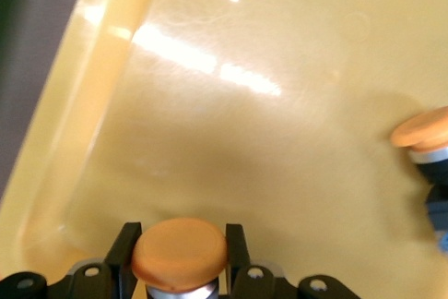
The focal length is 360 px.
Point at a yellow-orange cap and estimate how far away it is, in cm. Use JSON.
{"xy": [181, 253], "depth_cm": 13.0}
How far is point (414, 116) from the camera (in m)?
0.195
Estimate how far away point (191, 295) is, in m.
0.123
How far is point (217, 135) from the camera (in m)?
0.194
